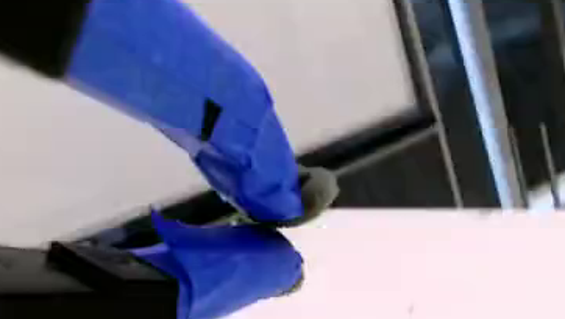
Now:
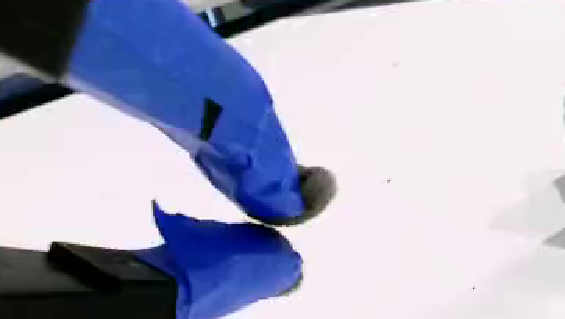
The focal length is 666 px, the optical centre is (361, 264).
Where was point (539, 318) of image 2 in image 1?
out of view
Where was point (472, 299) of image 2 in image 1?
out of view
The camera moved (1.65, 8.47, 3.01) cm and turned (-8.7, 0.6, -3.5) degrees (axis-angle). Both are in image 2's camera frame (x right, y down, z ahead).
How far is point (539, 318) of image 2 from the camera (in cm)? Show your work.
In image 1: out of view, so can't triangulate
Estimated depth ≈ 16.7 cm
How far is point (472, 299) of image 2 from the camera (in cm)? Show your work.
In image 1: out of view, so can't triangulate
Estimated depth ≈ 18.2 cm
